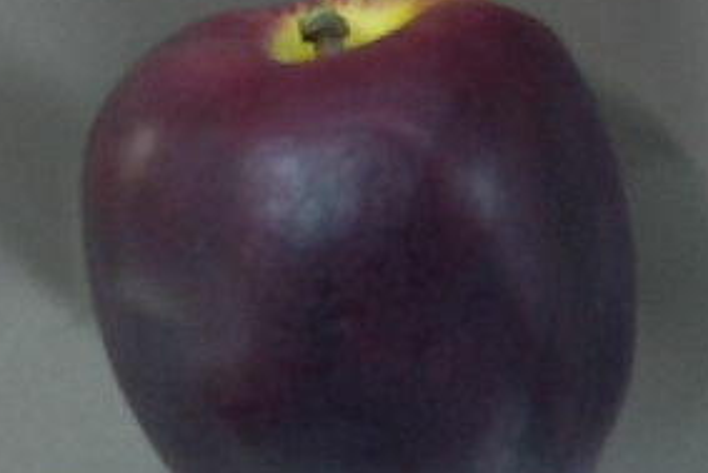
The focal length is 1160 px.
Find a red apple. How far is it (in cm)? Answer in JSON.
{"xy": [361, 241], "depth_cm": 13.1}
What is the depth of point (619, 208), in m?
0.155
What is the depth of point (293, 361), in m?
0.133
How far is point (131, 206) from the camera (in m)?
0.143
